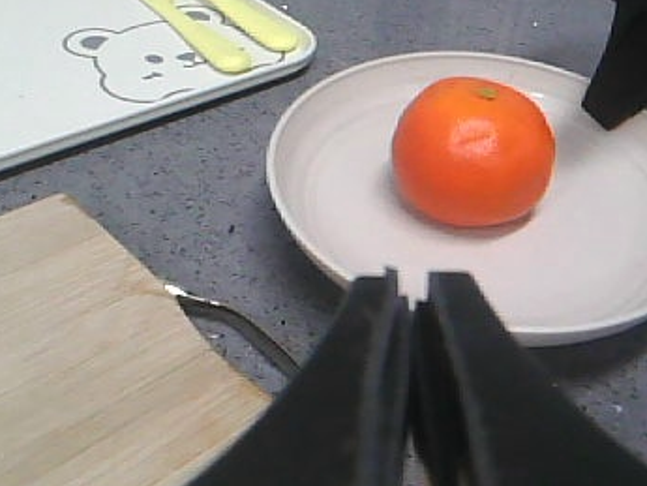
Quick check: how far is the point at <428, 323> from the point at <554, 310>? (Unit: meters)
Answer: 0.280
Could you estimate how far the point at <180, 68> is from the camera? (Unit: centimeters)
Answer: 52.9
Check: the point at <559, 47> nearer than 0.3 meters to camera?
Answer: no
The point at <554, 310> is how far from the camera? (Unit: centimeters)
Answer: 38.1
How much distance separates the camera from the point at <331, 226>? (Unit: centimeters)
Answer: 41.4
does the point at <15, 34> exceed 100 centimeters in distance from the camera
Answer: no
